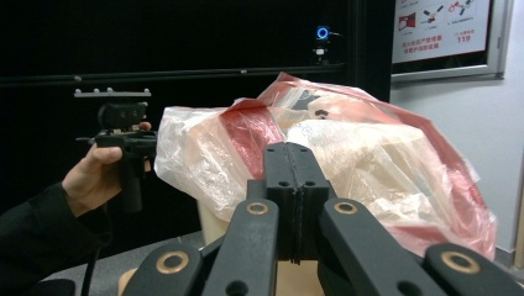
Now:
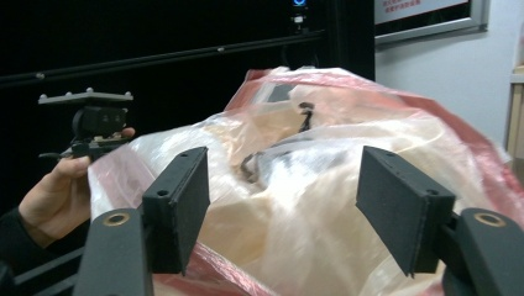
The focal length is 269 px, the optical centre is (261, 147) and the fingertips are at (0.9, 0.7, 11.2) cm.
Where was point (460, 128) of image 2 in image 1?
[444, 149]
